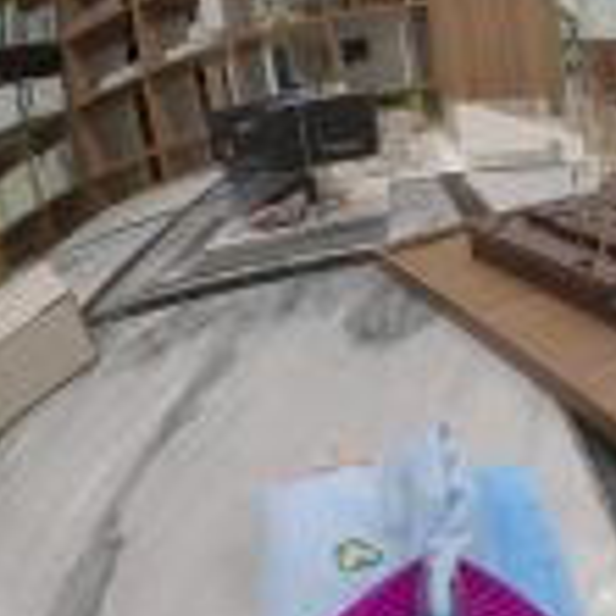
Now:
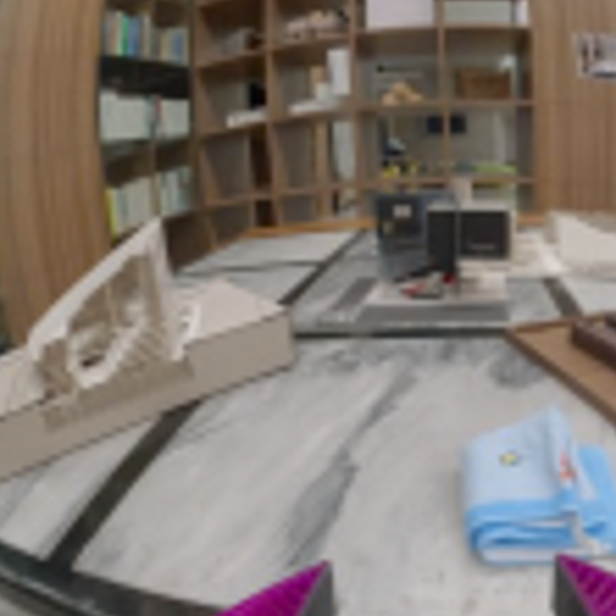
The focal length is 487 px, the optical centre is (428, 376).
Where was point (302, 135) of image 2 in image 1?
[185, 82]
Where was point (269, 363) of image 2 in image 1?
[66, 366]
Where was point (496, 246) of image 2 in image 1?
[363, 143]
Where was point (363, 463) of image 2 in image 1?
[132, 531]
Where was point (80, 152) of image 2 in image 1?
out of view
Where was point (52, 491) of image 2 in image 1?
out of view
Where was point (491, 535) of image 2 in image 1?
out of view
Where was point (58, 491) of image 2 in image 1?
out of view
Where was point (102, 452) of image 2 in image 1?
out of view
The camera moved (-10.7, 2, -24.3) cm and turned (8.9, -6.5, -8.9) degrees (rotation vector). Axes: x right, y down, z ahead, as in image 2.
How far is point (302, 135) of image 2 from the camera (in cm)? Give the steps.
Match in image 1: (185, 82)
Lens distortion: too large to triangulate
Depth by eye: about 301.3 cm
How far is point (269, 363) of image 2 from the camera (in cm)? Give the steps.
Match in image 1: (66, 366)
Lens distortion: too large to triangulate
Depth by eye: about 70.2 cm
